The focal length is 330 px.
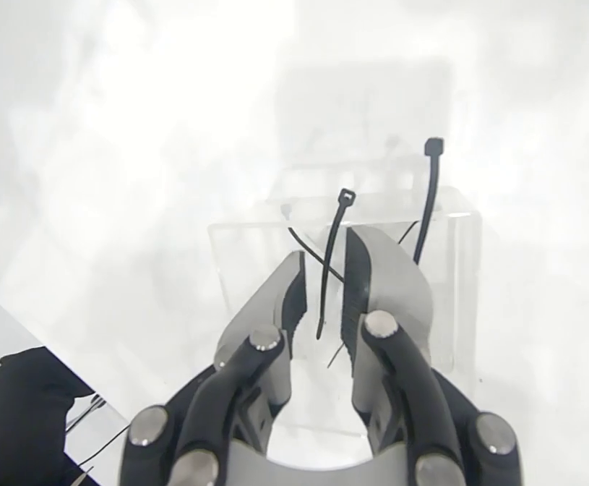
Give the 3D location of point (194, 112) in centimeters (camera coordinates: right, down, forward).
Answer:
(-4.6, -6.1, 15.7)

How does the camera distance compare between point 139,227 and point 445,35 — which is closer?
point 445,35

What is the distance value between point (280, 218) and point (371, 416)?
98 mm

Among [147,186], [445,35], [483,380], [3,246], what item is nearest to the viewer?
[445,35]

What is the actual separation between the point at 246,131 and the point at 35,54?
122mm

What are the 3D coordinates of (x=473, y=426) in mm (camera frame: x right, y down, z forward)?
(38, 39, 64)

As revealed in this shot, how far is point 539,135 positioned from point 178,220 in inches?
6.63

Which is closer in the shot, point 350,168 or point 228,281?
point 350,168

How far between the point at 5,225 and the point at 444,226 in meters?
0.273

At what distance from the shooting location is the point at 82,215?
0.668 feet

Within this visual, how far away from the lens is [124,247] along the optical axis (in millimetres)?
200

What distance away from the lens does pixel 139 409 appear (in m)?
0.247

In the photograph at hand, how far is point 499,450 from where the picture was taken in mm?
60

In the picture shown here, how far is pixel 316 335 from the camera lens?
0.562 feet

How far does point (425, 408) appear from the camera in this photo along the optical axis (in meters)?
0.065

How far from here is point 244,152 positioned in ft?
0.506

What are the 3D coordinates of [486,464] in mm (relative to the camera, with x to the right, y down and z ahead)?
(37, 43, 58)

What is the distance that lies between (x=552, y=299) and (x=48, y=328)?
317mm

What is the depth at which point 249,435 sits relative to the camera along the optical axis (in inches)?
2.95

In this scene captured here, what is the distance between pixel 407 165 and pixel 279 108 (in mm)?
61

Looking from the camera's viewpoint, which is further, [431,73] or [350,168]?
[350,168]

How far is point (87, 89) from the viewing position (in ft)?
0.570

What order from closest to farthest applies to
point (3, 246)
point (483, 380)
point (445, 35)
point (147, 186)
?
point (445, 35) < point (483, 380) < point (147, 186) < point (3, 246)
